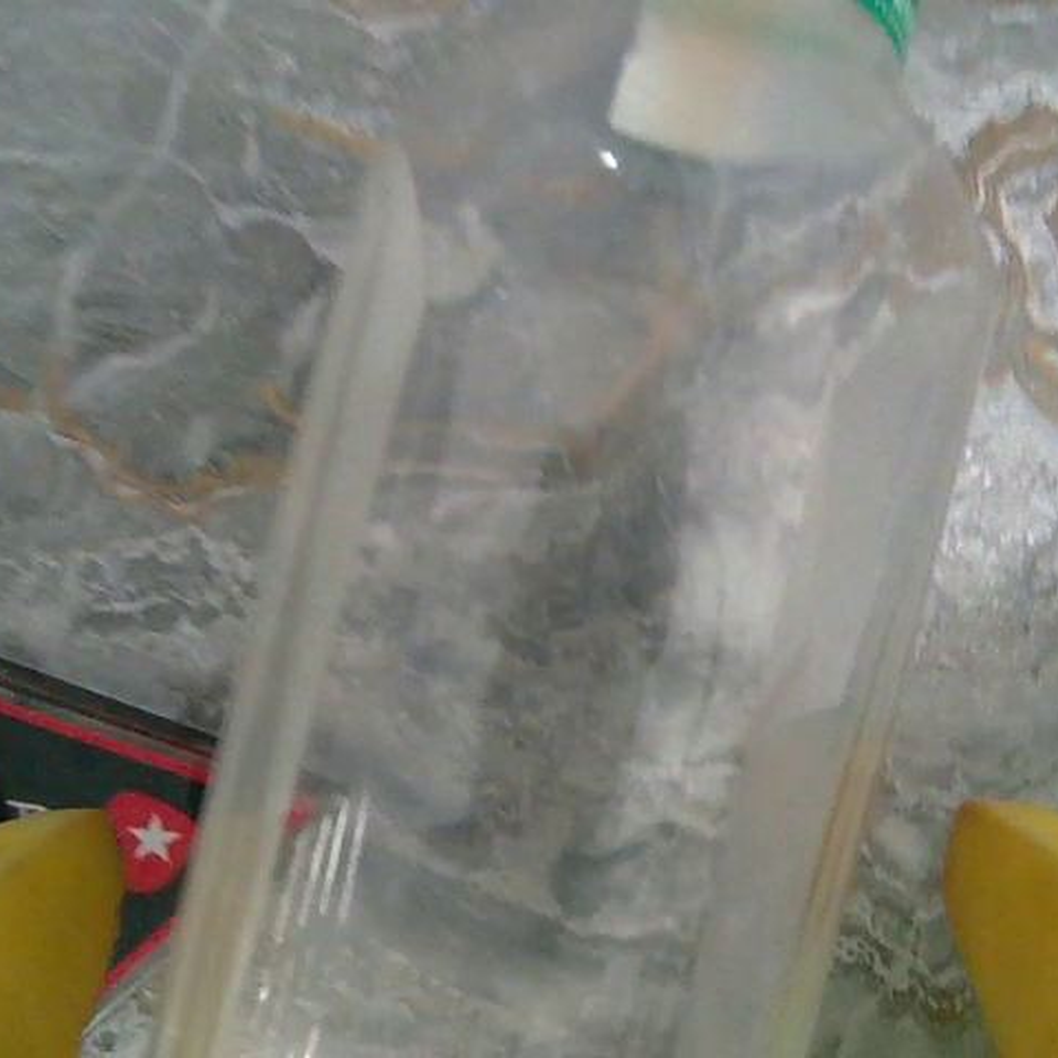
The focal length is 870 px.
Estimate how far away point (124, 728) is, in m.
0.130
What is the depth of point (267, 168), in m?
0.130
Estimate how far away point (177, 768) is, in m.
0.128
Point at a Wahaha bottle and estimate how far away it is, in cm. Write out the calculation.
Pixel: (653, 340)
Edge pixels: (296, 471), (918, 619)
Span in the image = √((918 - 296)² + (619 - 471)²) = 639 px
Physical span ≈ 9.6 cm
Distance from the camera = focal length × physical span / span in the image = 870 × 9.6 / 639 = 13.1 cm
